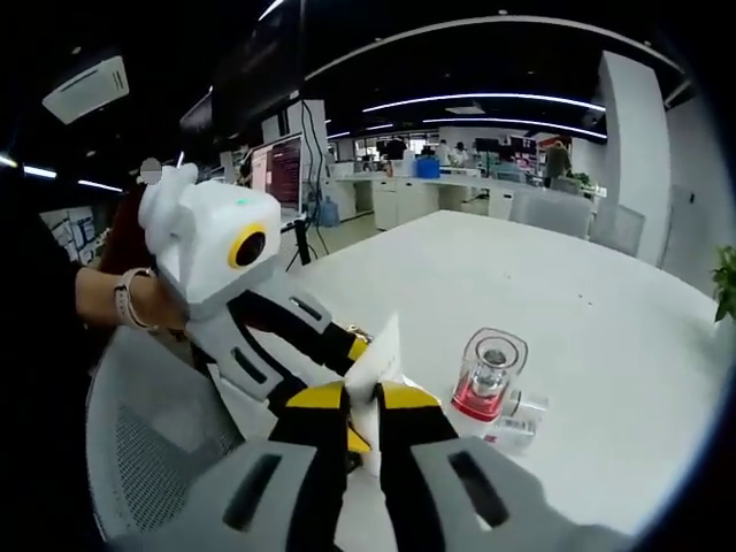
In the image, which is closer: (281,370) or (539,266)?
(281,370)

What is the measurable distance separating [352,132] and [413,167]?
3.215m

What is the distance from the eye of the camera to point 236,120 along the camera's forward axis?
569 mm

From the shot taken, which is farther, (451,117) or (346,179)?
(451,117)

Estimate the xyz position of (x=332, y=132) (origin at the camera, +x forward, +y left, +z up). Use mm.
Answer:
(5133, 802, 3489)

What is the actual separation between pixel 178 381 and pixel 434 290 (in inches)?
19.55

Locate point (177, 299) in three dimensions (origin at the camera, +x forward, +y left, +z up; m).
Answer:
(0.107, 0.107, -0.014)

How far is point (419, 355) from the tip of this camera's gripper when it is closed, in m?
0.230

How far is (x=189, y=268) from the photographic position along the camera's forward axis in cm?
9.6

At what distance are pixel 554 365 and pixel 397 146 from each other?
12.360 ft

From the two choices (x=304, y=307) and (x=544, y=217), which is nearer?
(x=304, y=307)

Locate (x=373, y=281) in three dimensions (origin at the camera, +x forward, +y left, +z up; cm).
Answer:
(55.6, -1.7, -1.2)

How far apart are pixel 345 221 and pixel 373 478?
155.68 inches

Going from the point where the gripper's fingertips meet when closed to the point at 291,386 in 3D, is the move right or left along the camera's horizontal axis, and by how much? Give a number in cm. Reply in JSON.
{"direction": "left", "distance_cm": 5.4}

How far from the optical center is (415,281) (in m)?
0.539

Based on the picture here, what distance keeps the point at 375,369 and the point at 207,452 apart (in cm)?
27.5

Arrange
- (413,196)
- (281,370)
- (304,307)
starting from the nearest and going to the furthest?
(281,370), (304,307), (413,196)

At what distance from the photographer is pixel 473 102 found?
4.008m

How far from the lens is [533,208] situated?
3.674 ft

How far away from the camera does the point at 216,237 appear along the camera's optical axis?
9.9 cm

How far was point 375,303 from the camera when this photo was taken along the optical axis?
0.477 meters

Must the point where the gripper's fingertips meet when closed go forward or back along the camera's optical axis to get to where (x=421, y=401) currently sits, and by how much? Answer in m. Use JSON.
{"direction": "back", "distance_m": 0.044}

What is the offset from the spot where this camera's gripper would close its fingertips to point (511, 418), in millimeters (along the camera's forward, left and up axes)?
(74, -152, -105)

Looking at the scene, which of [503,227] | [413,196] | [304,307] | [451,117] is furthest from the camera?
[451,117]

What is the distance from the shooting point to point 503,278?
50.8cm

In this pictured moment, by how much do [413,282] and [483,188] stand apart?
210.5 cm

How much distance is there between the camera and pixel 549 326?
0.344 meters
